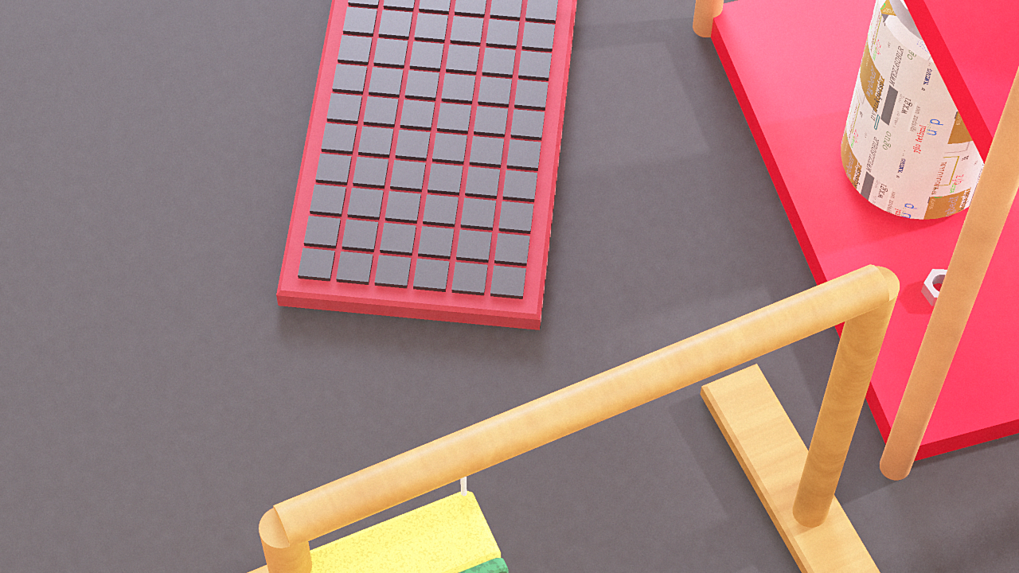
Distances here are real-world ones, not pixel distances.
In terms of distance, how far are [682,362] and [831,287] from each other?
2.58 inches

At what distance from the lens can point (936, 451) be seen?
3.265 ft

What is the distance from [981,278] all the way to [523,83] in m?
0.328

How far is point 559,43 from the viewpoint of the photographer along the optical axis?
110.7 cm

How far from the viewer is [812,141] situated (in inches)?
42.20

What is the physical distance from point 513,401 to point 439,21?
0.728ft

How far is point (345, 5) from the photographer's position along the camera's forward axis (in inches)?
44.06

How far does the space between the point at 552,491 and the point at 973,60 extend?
0.304m

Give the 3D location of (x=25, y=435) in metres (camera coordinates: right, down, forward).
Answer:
(-0.231, 0.071, 1.002)

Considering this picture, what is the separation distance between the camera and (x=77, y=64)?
111.6 centimetres

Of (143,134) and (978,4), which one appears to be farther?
(143,134)

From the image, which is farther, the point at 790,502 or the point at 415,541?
the point at 790,502

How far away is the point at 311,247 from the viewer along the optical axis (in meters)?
1.041

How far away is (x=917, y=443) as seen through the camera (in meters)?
0.962

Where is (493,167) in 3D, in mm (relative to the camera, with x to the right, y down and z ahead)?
(-8, -60, 1066)

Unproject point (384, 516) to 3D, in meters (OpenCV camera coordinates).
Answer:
(-0.059, 0.108, 0.981)

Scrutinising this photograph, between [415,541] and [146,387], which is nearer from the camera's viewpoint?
[415,541]

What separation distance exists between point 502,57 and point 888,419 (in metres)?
0.280

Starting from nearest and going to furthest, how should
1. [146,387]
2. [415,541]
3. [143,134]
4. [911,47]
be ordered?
[415,541], [911,47], [146,387], [143,134]

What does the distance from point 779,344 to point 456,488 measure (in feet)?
0.833

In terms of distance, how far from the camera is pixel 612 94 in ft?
3.633

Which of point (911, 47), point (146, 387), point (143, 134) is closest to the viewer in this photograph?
point (911, 47)

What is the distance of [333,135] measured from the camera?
3.517ft
